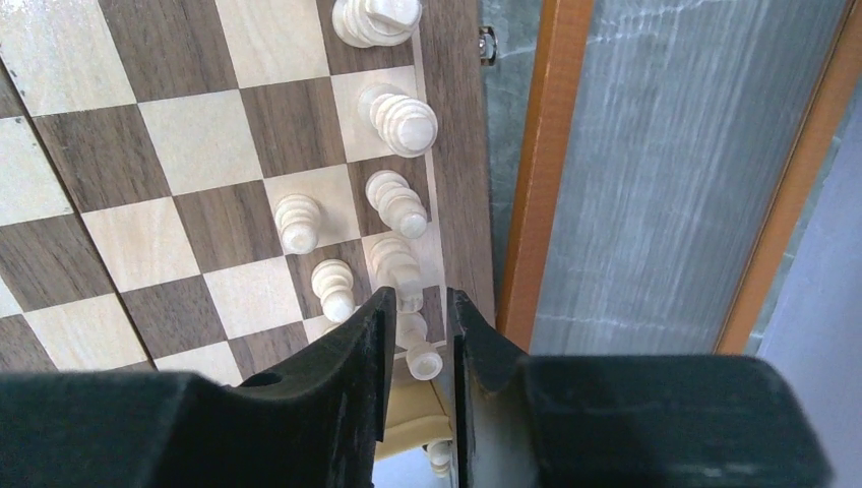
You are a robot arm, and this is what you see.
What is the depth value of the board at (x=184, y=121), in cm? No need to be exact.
14 centimetres
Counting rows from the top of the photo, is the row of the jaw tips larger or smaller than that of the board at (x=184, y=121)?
larger
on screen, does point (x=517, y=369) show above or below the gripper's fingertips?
below
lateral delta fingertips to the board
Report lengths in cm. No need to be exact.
left 8 centimetres
